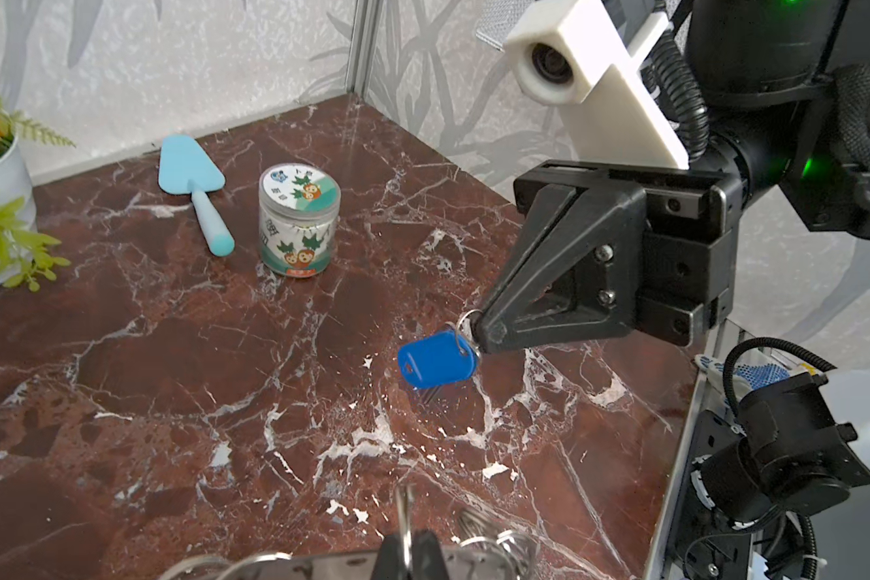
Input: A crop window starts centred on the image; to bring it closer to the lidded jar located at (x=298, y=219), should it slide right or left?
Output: Left
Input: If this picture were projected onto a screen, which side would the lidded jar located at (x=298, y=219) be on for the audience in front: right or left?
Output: Left
